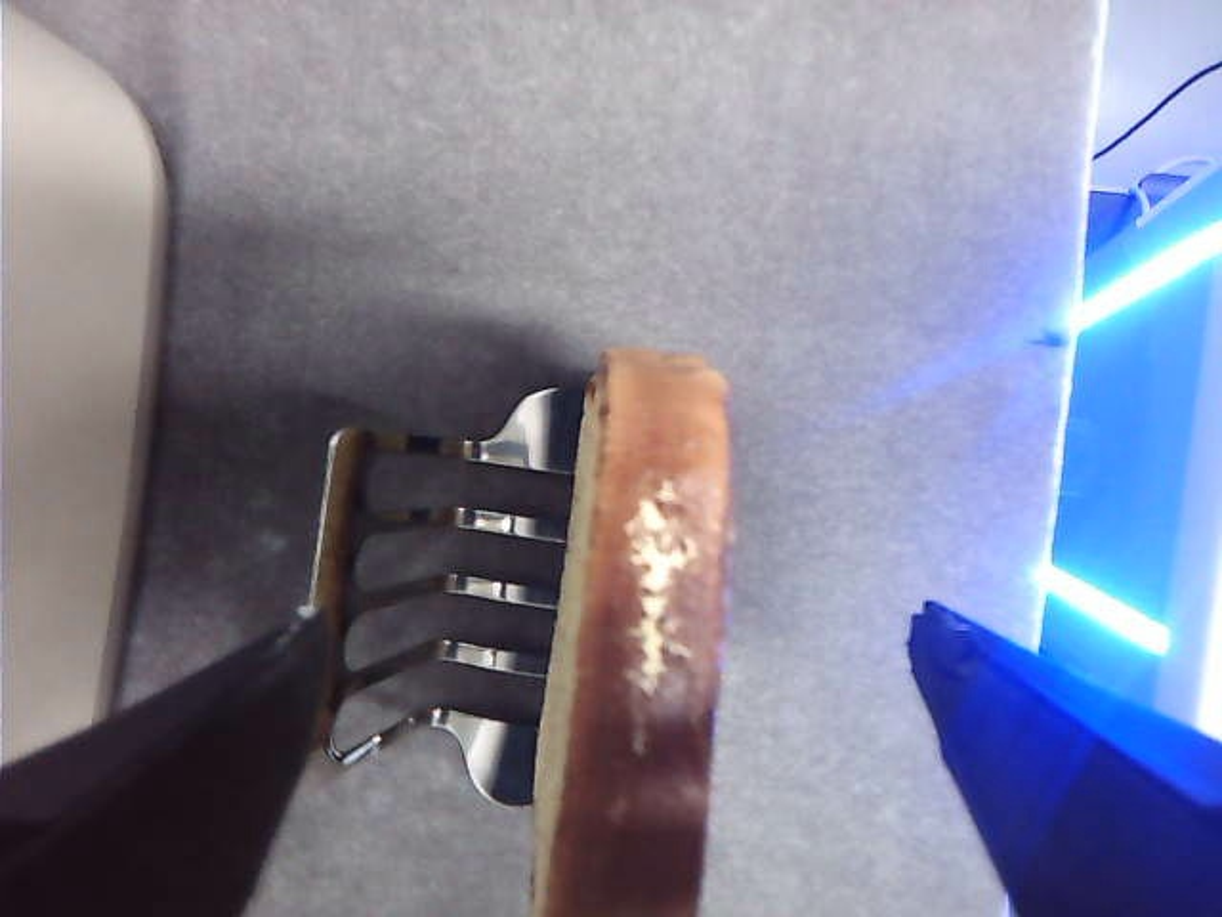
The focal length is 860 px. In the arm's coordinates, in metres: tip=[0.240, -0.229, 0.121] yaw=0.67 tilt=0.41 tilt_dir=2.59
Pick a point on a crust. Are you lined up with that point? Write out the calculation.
Crust: pixel (650, 610)
Going straight down, the gripper lands at: (684, 566)
Gap right in the image ≈ 0.009 m (measured parallel to the ground, though from here the point appears left of the landing spot)
Gap up in the image ≈ 0.010 m (measured parallel to the ground, though from here the point appears below the landing spot)
Image right, in the arm's axes = (cos(yaw), sin(yaw)) = (cos(0.67), sin(0.67)) = (0.784, 0.621)
Image up, in the arm's axes = (-sin(yaw), cos(yaw)) = (-0.621, 0.784)
Move = gap right × image right + gap up × image up = 0.009 × (0.784, 0.621) + 0.010 × (-0.621, 0.784) = (0.001, 0.013) m
Target = tip + move = (0.240, -0.229) + (0.001, 0.013) = (0.241, -0.216) m
Length of the move = √(0.001² + 0.013²) = 0.013 m
Lined up (within 0.02 m)? 0.013 < 0.02, so yes
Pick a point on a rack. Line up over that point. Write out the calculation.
Rack: pixel (438, 595)
Going straight down, the gripper lands at: (684, 566)
Gap right in the image ≈ -0.069 m
Gap up in the image ≈ -0.008 m
Image right, in the arm's axes = (cos(yaw), sin(yaw)) = (cos(0.67), sin(0.67)) = (0.784, 0.621)
Image up, in the arm's axes = (-sin(yaw), cos(yaw)) = (-0.621, 0.784)
Move = gap right × image right + gap up × image up = -0.069 × (0.784, 0.621) + (-0.008) × (-0.621, 0.784) = (-0.049, -0.049) m
Target = tip + move = (0.240, -0.229) + (-0.049, -0.049) = (0.191, -0.278) m
Length of the move = √((-0.049)² + (-0.049)²) = 0.069 m
Lined up before the move (within 0.02 m)? 0.069 ≥ 0.02, so no
